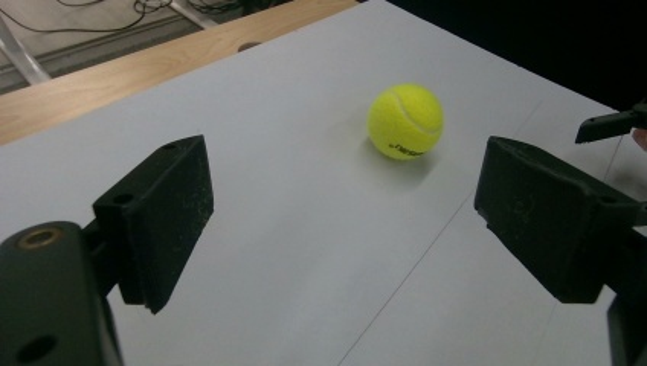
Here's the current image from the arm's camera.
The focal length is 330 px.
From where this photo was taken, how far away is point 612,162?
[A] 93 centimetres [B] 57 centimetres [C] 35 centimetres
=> [C]
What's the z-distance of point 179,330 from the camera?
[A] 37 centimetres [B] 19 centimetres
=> [B]
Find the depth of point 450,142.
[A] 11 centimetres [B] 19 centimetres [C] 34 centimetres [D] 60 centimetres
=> [C]
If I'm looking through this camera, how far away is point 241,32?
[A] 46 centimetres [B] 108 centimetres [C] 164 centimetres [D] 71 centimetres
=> [A]
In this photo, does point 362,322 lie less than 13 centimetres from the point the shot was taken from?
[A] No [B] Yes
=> [A]
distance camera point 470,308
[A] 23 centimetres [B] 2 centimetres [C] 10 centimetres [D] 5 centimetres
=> [A]
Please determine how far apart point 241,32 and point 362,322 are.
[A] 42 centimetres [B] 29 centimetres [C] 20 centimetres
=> [A]
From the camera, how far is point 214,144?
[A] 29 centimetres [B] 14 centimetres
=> [A]
